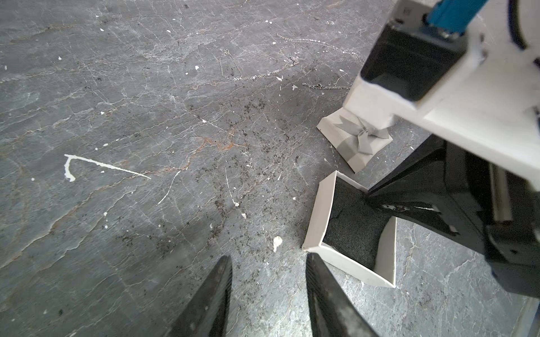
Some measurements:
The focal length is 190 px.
<question>Determine how far the end effector tips are from the white box located at [381, 276]. Use inches. Reply in plain English.</question>
<answer>Straight-line range from the fingertips to the white box located at [381, 276]: 4.9 inches.</answer>
